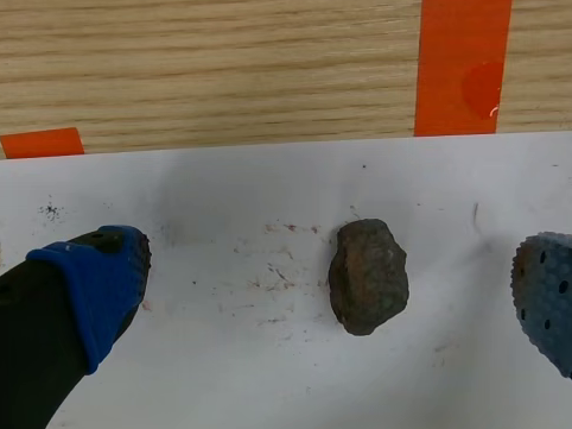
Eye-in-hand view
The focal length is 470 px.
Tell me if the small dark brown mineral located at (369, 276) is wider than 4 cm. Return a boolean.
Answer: False
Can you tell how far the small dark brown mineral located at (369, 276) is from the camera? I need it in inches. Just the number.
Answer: 5
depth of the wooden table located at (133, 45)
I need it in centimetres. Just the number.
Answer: 11
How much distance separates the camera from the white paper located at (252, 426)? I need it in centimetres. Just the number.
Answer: 16
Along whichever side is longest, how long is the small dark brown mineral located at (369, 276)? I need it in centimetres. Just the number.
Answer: 3
